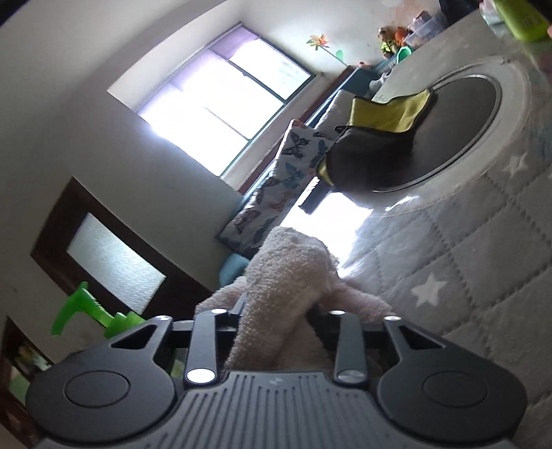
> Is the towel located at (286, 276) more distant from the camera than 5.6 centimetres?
yes
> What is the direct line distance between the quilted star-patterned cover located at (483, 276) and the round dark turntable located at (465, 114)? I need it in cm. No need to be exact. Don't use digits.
twenty-one centimetres
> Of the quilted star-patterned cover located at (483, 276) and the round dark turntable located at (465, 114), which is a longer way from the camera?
the round dark turntable
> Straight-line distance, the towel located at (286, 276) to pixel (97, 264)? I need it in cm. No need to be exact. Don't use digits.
two hundred fifty-one centimetres
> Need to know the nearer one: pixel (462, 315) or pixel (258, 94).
pixel (462, 315)
